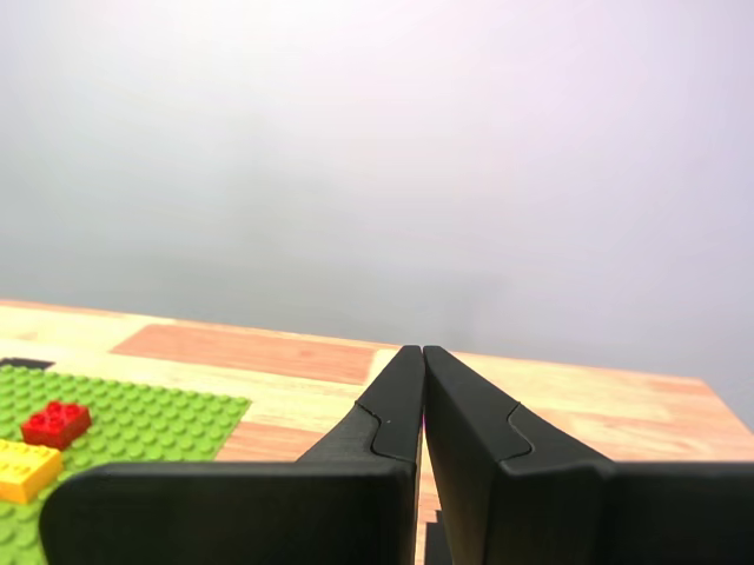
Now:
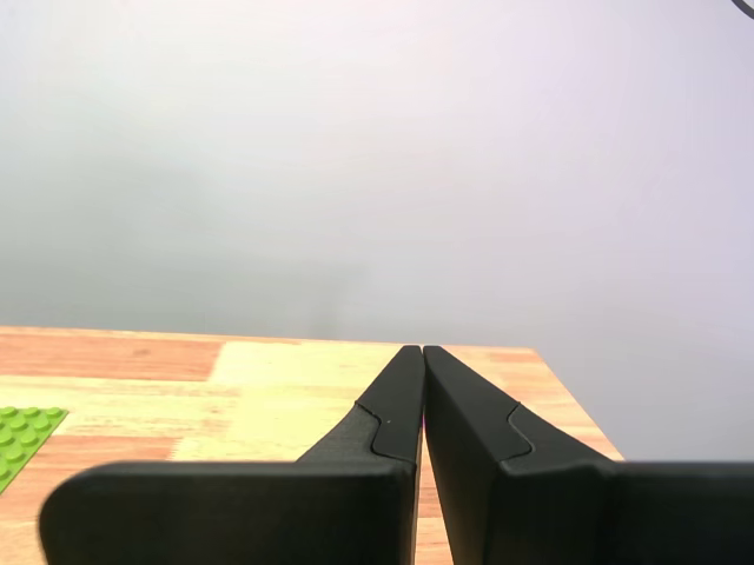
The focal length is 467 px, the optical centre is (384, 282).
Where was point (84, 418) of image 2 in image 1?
[264, 409]
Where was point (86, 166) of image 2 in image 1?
[254, 183]
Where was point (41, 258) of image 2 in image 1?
[216, 263]
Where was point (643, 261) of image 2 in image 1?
out of view
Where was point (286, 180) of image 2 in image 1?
[428, 193]
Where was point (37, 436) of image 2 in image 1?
[230, 420]
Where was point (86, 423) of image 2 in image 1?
[266, 413]
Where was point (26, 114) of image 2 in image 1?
[212, 141]
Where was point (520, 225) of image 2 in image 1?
[680, 239]
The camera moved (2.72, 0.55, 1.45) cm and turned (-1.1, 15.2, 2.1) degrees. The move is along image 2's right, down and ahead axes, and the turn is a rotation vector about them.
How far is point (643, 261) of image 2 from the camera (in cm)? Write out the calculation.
In image 1: out of view, so can't triangulate
Estimated depth ≈ 111.6 cm
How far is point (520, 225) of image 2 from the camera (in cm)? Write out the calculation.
In image 1: (680, 239)
Lens distortion: small
With the camera's turn undone = (680, 239) rotated by (1.1, -15.2, -2.1) degrees = (527, 228)
Parallax in x = 527 - 520 = 7 px, too small to triangulate
Estimated depth ≈ 105.8 cm
